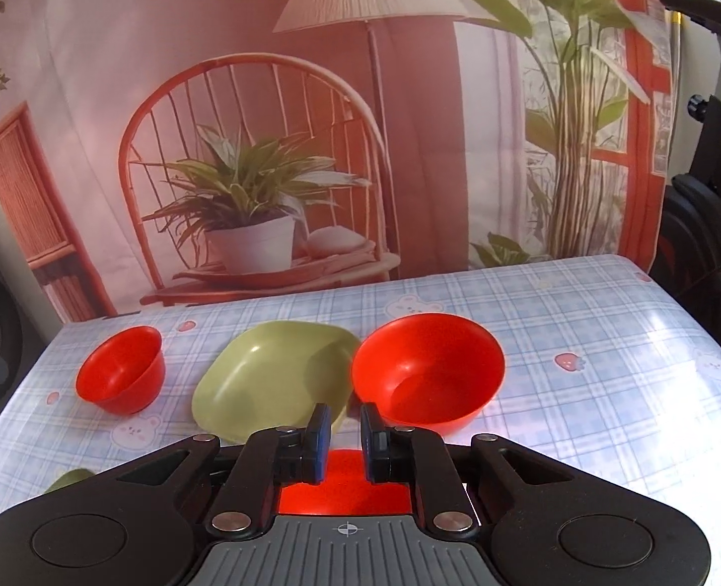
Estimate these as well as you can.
> Which of the two, pixel x=181, y=410 or pixel x=499, y=501, is further from the camera? Reply in plain English.
Pixel x=181, y=410 is farther.
> Which of the two, pixel x=345, y=434 or pixel x=573, y=114, is further from the camera? Reply in plain English.
Pixel x=573, y=114 is farther.
> Which of the two, pixel x=135, y=219 or pixel x=359, y=308, is further from the camera? Reply in plain English.
Pixel x=135, y=219 is farther.
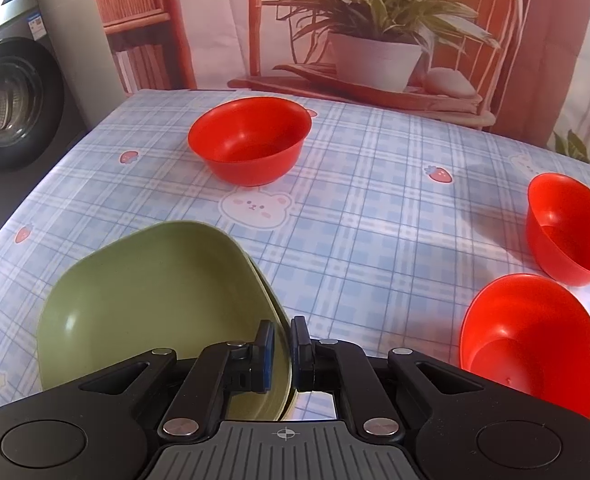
> Which of the two, pixel x=290, y=40 or pixel x=250, y=365, is further from the camera? Reply in plain English.
Pixel x=290, y=40 is farther.
> Which of the two, pixel x=263, y=60 or pixel x=36, y=279, is further from the camera? Reply in plain English.
Pixel x=263, y=60 is farther.
> Which of the two, pixel x=208, y=44 or pixel x=28, y=111, is further from the camera? Reply in plain English.
Pixel x=28, y=111 is farther.
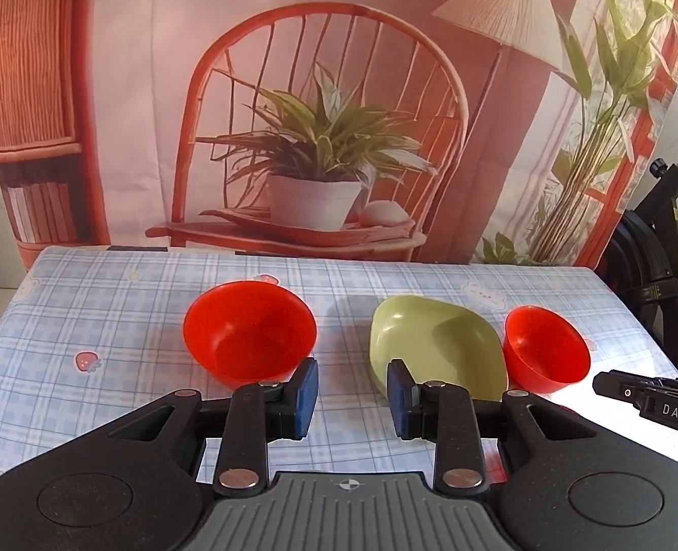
> Which of the two, pixel x=493, y=301 or pixel x=317, y=539, is further from the camera? Reply in plain English.
Pixel x=493, y=301 is farther.
> Which of the two, pixel x=396, y=332 or pixel x=454, y=231, is further from the camera? Reply in plain English.
Pixel x=454, y=231 is farther.
> Which of the two, pixel x=408, y=8 or pixel x=282, y=431, is further from the camera? Reply in plain English.
Pixel x=408, y=8 is farther.
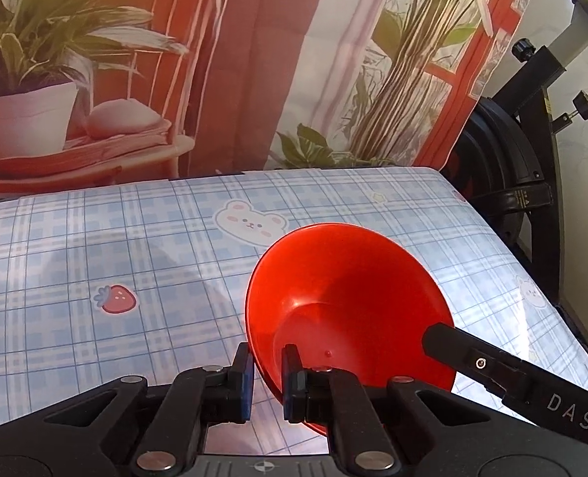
> Which of the two, pixel x=39, y=306 or pixel x=240, y=283, is further from the camera? Reply in plain English.
Pixel x=240, y=283 is farther.
> Which of the two, pixel x=127, y=302 or pixel x=251, y=39, is further from the camera? Reply in plain English.
Pixel x=251, y=39 is farther.
> Which of the two, pixel x=480, y=203 or pixel x=257, y=162, is further from the camera? Reply in plain English.
Pixel x=480, y=203 is farther.
